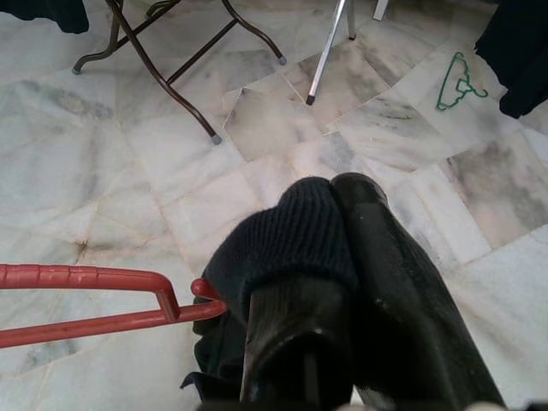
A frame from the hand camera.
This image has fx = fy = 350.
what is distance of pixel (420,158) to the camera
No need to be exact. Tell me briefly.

Depth: 1.07 m.

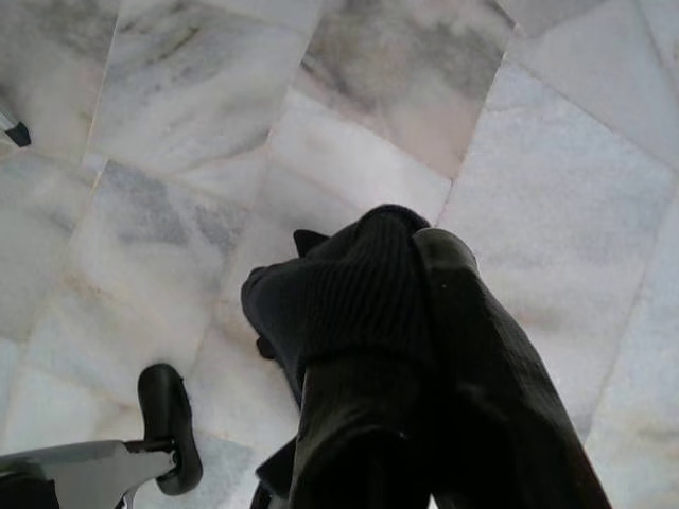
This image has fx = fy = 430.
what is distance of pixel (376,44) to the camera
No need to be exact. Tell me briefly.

Depth: 0.69 m.

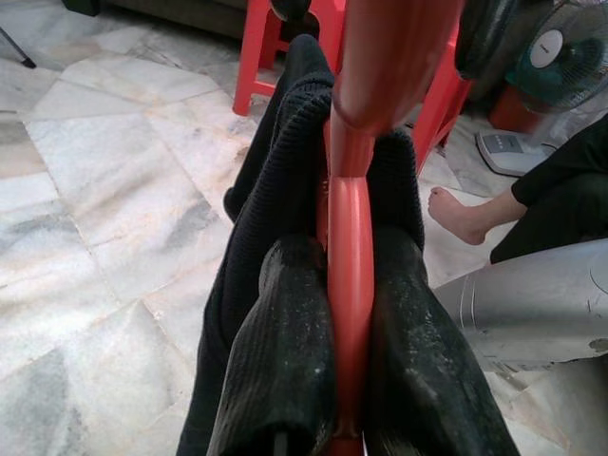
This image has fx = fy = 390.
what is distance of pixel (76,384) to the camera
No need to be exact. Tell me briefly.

Depth: 0.73 m.

